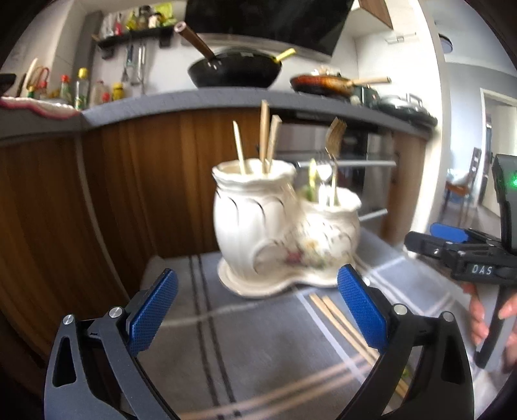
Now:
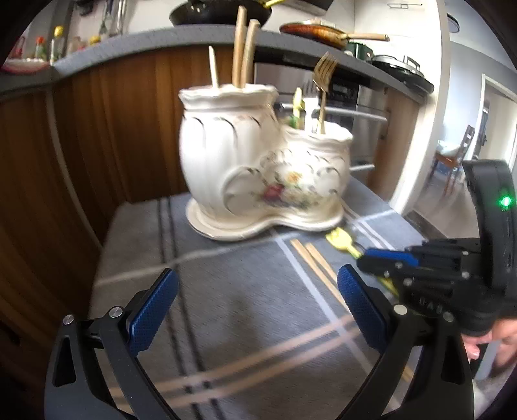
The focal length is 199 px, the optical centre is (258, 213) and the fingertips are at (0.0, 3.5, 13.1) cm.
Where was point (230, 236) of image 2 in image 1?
[257, 294]
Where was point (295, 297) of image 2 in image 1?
[314, 342]
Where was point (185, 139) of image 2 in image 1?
[220, 215]
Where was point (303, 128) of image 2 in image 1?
[318, 200]
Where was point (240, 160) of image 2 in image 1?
[267, 234]
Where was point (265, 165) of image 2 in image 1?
[287, 237]
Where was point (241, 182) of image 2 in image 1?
[268, 252]
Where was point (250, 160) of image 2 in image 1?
[276, 233]
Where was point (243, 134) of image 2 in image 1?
[269, 214]
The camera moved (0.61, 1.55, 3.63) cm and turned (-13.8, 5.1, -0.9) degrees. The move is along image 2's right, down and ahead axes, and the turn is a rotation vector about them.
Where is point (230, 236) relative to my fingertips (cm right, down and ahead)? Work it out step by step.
Same point in image 1: (257, 294)
Lens distortion: small
Without the rotation = (257, 294) rotated by (13.8, -5.1, 0.9) degrees = (239, 242)
Parallax in x = 239 - 230 = 9 px, too small to triangulate
Depth by eye ≈ 19.2 cm
Right of the camera = (x - centre x) * depth / focal length = (230 - 258) * 19.2 / 199 = -2.7 cm
Down from the camera = (y - centre y) * depth / focal length = (236 - 213) * 19.2 / 199 = 2.2 cm
Offset = (right, down, depth) - fingertips = (-2.7, 2.2, 19.2) - (0.0, 3.5, 13.1) = (-2.7, -1.3, 6.1) cm
Between the fingers? no
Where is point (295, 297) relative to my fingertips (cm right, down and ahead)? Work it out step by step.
Same point in image 1: (314, 342)
Lens distortion: too large to triangulate
Depth by eye ≈ 16.4 cm
Right of the camera ≈ 3.3 cm
Down from the camera ≈ 7.5 cm
Offset = (right, down, depth) - fingertips = (3.3, 7.5, 16.4) - (0.0, 3.5, 13.1) = (3.3, 4.0, 3.3) cm
Between the fingers? no
